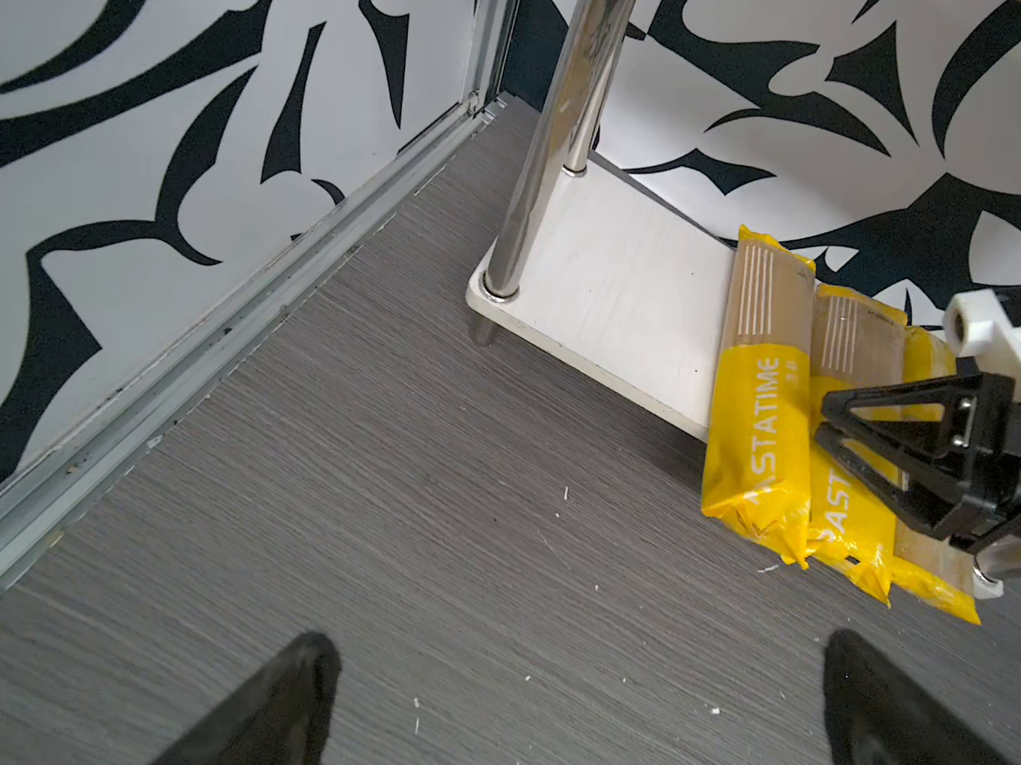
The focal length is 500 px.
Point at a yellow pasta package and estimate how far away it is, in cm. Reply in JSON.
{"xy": [757, 456], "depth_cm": 33.8}
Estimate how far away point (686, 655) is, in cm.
36.5
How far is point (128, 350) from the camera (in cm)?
34.8
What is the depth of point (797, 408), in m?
0.366
